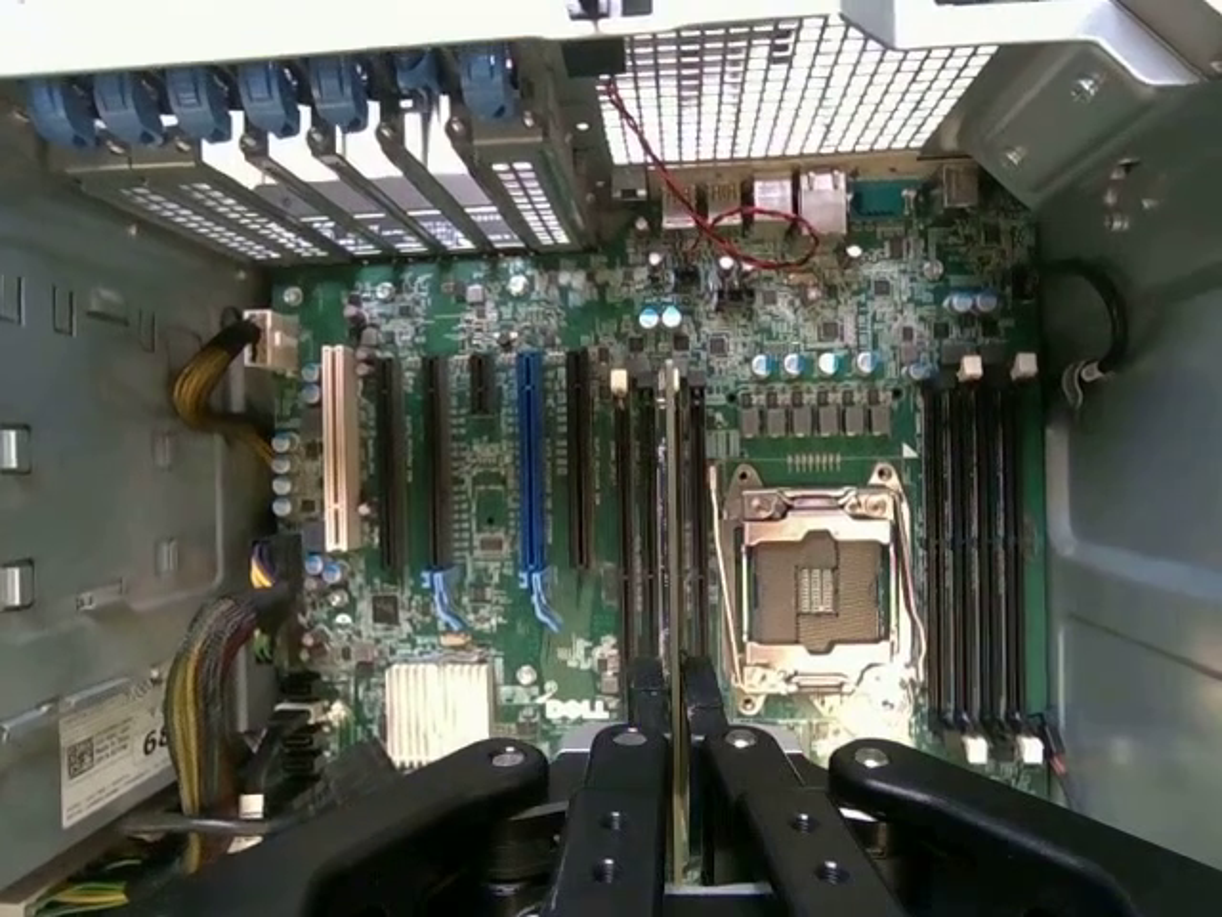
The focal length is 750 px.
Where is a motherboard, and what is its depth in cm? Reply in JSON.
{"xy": [558, 469], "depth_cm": 31.7}
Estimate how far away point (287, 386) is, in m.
0.327
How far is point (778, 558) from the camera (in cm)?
30.6
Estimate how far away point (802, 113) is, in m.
0.237
